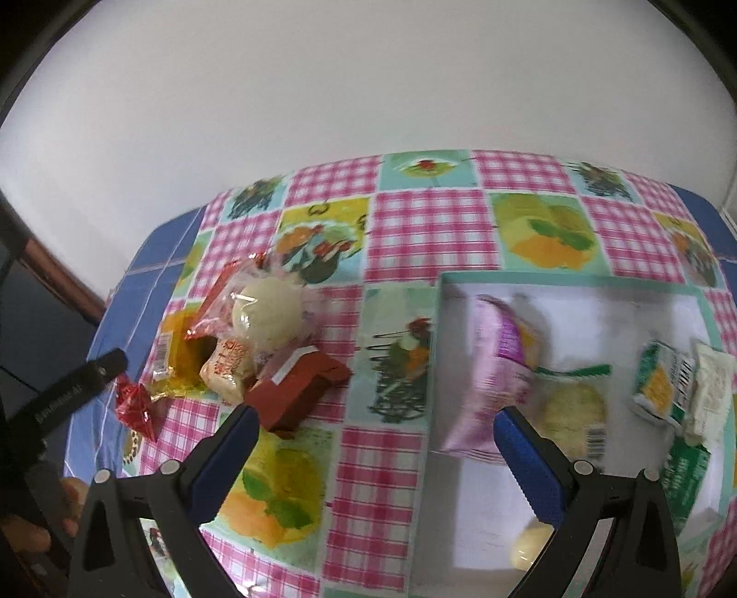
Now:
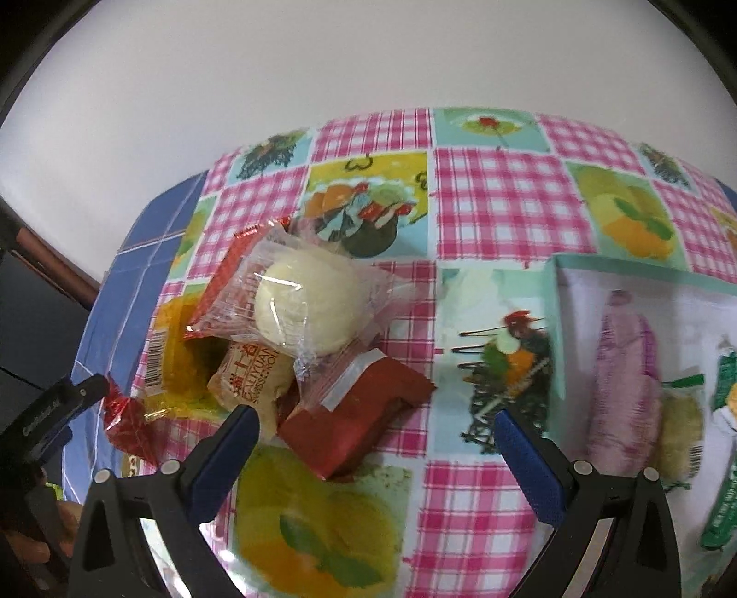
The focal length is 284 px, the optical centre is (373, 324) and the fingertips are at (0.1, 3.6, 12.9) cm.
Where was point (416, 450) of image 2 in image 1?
[337, 418]
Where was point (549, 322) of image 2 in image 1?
[435, 326]
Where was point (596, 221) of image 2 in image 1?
[505, 242]
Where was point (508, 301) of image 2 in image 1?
[414, 311]
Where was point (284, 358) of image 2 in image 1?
[250, 350]
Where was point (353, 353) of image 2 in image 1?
[293, 347]
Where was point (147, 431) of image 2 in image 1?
[150, 412]
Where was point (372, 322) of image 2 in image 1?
[306, 327]
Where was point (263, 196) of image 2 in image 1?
[247, 234]
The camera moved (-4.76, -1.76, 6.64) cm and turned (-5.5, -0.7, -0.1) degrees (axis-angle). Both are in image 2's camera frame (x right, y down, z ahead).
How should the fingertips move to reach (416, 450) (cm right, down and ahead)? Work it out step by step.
In image 1: (337, 418)
Lens distortion: too large to triangulate
Depth by eye ≈ 14.0 cm
Right of the camera ≈ 2.3 cm
Down from the camera ≈ 6.8 cm
From the fingertips = (right, down, depth) - fingertips = (2.3, 6.8, 14.0) - (0.1, 3.6, 12.9) = (2.2, 3.2, 1.1) cm
Is that point where the fingertips would close? no
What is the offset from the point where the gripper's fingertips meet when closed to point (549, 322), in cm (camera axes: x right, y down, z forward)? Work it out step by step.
In image 1: (435, 326)
Lens distortion: too large to triangulate
Depth by eye ≈ 13.8 cm
Right of the camera ≈ 9.9 cm
Down from the camera ≈ -0.1 cm
From the fingertips = (right, down, depth) - fingertips = (9.9, -0.1, 13.8) - (0.1, 3.6, 12.9) = (9.8, -3.7, 0.9) cm
Is that point where the fingertips would close? no
